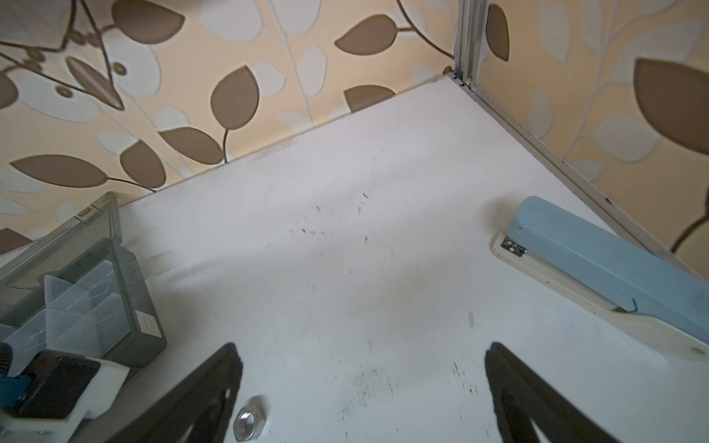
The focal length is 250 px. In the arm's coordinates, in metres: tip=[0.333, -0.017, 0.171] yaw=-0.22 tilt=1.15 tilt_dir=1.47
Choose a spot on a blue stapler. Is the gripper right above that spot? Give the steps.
Blue stapler: pixel (629, 287)
Where the gripper would land: (405, 398)
Gap right in the image ≈ 0.176 m
Gap up in the image ≈ 0.059 m
Image right, in the arm's axes = (cos(yaw), sin(yaw)) = (cos(-0.22), sin(-0.22)) = (0.976, -0.218)
Image up, in the arm's axes = (-sin(yaw), cos(yaw)) = (0.218, 0.976)
Move = gap right × image right + gap up × image up = 0.176 × (0.976, -0.218) + 0.059 × (0.218, 0.976) = (0.185, 0.019) m
Target = tip + move = (0.333, -0.017) + (0.185, 0.019) = (0.518, 0.002) m
Length of the move = √(0.185² + 0.019²) = 0.186 m
Lined up (within 0.02 m)? 0.186 ≥ 0.02, so no
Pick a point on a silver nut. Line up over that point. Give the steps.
Silver nut: pixel (249, 422)
Where the gripper would land: (405, 398)
Gap right in the image ≈ -0.149 m
Gap up in the image ≈ -0.017 m
Image right, in the arm's axes = (cos(yaw), sin(yaw)) = (cos(-0.22), sin(-0.22)) = (0.976, -0.218)
Image up, in the arm's axes = (-sin(yaw), cos(yaw)) = (0.218, 0.976)
Move = gap right × image right + gap up × image up = -0.149 × (0.976, -0.218) + (-0.017) × (0.218, 0.976) = (-0.149, 0.016) m
Target = tip + move = (0.333, -0.017) + (-0.149, 0.016) = (0.184, -0.001) m
Length of the move = √((-0.149)² + 0.016²) = 0.150 m
Lined up before the move (within 0.02 m)? 0.150 ≥ 0.02, so no
